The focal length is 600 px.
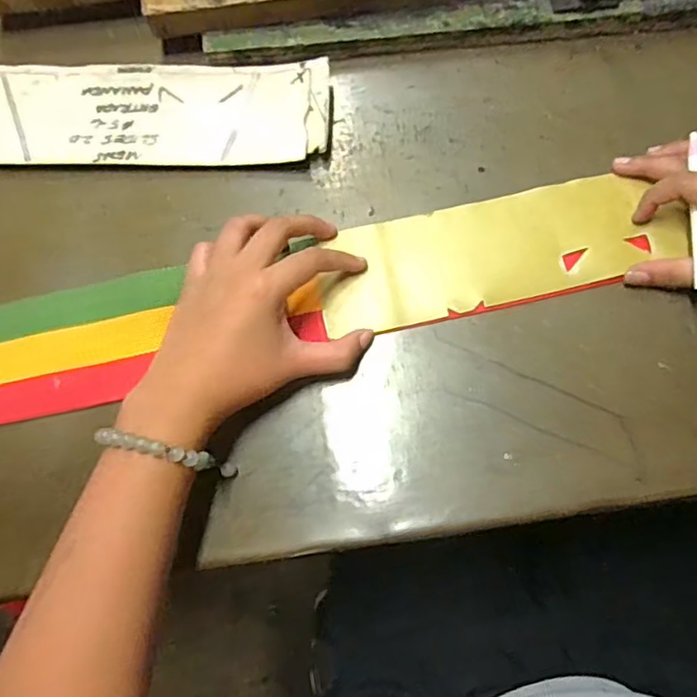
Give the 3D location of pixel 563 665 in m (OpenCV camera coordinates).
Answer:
(0.155, 0.227, 0.420)

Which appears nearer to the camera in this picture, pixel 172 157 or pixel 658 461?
pixel 658 461

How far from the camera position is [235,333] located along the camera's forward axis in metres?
0.337

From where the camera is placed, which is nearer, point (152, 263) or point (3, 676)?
point (3, 676)

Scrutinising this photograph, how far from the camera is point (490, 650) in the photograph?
17.18 inches

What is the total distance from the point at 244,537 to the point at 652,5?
1.538 ft

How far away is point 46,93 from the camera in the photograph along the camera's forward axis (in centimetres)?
45.9

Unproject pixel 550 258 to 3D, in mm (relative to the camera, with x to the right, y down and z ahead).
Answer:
(136, -60, 388)

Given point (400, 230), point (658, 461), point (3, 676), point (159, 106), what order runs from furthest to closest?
point (159, 106) > point (400, 230) > point (658, 461) > point (3, 676)

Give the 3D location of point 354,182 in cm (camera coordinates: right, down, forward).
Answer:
(0.6, -11.8, 42.3)

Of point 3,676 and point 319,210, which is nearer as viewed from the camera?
point 3,676

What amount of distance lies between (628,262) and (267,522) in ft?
0.934

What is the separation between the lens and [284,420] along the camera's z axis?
1.276 ft

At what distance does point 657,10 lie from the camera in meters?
0.416

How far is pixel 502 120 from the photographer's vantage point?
422 mm

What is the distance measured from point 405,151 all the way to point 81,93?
0.781 feet

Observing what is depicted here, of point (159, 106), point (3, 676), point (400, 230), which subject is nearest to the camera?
point (3, 676)

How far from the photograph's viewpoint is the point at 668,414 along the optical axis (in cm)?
36.1

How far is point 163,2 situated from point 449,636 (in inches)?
19.57

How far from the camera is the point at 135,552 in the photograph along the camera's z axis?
0.314 metres

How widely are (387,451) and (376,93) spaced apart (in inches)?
10.22

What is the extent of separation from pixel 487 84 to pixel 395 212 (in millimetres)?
125

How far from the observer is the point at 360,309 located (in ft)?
1.304
